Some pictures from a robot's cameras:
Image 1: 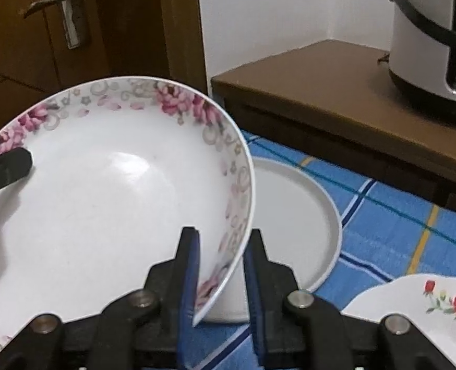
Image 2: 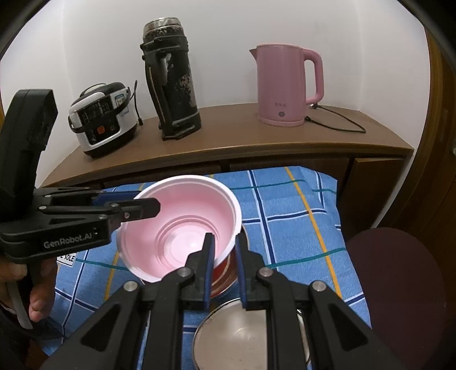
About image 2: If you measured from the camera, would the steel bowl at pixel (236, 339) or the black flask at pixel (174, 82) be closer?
the steel bowl

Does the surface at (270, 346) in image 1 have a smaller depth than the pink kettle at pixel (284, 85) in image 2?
yes

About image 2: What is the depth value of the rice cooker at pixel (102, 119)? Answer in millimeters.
362 millimeters

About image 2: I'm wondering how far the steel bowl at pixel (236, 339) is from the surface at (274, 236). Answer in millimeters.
149 millimeters

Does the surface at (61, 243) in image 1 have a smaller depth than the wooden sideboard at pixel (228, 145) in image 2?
yes

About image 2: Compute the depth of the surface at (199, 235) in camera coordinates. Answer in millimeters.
195 millimeters

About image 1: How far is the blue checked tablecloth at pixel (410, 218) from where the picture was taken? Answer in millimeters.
275 millimeters

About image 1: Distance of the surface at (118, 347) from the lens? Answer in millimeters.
60 millimeters

